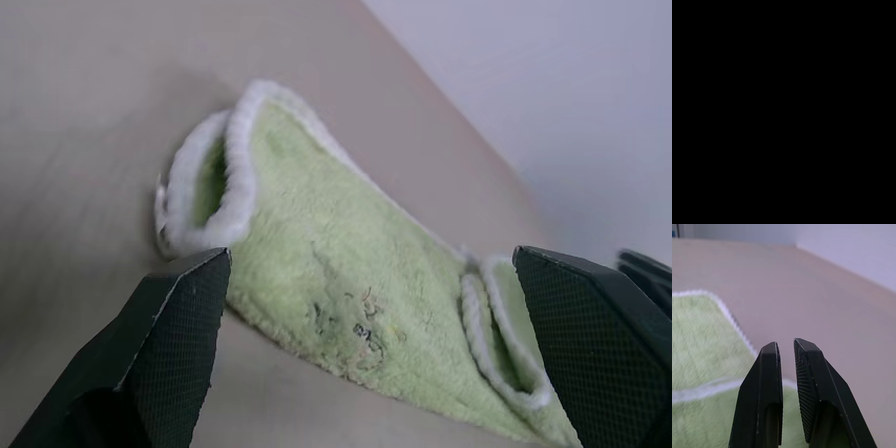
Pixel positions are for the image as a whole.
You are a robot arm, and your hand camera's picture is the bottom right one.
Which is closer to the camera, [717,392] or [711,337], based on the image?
[717,392]

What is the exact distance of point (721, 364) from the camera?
19.4 cm

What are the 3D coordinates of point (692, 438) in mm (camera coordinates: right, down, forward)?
(-66, 74, 126)

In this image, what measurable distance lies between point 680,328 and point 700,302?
76 millimetres

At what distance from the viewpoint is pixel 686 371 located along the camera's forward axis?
17.6 cm

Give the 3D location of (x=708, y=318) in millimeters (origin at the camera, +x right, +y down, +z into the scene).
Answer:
(-110, -26, 259)

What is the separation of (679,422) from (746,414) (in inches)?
4.31

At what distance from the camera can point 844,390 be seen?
0.066 meters

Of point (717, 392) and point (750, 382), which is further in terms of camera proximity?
point (717, 392)

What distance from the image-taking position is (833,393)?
6.4cm

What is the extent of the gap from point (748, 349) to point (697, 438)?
0.375ft

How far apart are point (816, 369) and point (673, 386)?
0.484 ft

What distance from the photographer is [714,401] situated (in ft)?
0.510

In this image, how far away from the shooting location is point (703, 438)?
0.128 metres

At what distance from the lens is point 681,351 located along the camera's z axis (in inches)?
7.75

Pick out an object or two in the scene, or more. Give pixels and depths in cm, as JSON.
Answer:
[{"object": "towel", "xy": [673, 345], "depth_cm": 20.1}]

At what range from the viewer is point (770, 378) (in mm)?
66
